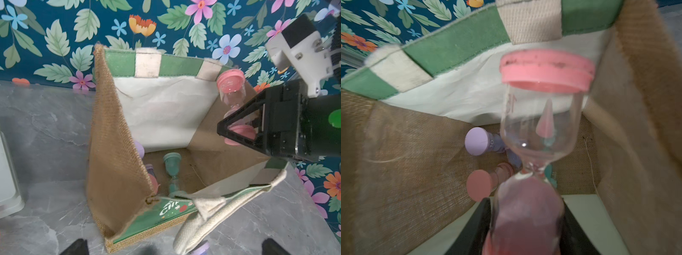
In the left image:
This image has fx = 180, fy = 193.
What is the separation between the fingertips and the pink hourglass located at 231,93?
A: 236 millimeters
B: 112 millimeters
A

